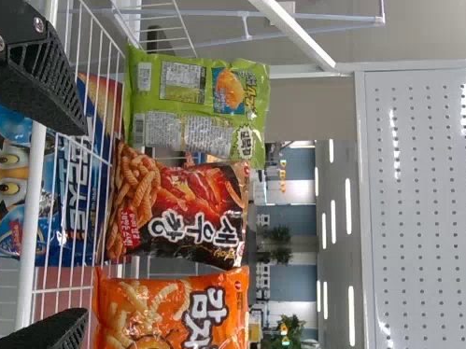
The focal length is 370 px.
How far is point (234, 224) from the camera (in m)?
0.528
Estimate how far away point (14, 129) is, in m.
0.474
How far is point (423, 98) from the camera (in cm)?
54.7
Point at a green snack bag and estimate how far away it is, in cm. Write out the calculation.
Position in the image: (187, 104)
Edges: (125, 98), (265, 116)
Span in pixels = sqrt((265 - 125)^2 + (116 - 98)^2) = 141 px
Physical span ≈ 21.2 cm
Depth = focal length * physical span / span in pixels = 370 * 21.2 / 141 = 55.6 cm
